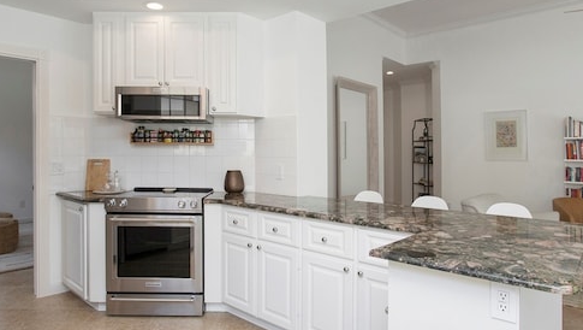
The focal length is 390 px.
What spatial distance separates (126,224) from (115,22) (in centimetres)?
170

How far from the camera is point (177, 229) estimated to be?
2.93m

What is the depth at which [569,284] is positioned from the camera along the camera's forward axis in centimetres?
107

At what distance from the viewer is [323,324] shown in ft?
7.58

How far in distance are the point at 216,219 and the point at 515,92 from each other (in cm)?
437

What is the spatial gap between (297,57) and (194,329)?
7.25ft

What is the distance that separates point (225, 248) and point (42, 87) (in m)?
2.15

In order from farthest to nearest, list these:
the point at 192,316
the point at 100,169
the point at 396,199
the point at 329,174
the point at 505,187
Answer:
the point at 396,199
the point at 505,187
the point at 329,174
the point at 100,169
the point at 192,316

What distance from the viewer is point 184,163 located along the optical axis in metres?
3.61

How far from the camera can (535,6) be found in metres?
4.86

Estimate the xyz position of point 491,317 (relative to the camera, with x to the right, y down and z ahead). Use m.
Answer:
(0.62, 0.47, 1.24)

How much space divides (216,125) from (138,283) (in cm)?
147

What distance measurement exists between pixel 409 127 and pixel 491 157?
1.79 meters

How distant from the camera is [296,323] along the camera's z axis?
246 centimetres

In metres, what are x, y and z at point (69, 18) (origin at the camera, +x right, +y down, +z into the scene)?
(-2.00, -1.32, 3.46)

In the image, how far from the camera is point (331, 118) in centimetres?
445

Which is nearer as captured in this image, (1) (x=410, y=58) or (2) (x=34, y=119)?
(2) (x=34, y=119)

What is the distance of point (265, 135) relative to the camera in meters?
3.46

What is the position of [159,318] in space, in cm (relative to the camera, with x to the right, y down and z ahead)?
(-98, 114, 293)

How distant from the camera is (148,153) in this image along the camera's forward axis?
3.63 metres

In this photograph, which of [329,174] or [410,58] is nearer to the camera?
[329,174]

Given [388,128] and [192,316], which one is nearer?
[192,316]

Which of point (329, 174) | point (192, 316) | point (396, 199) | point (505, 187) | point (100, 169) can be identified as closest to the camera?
point (192, 316)
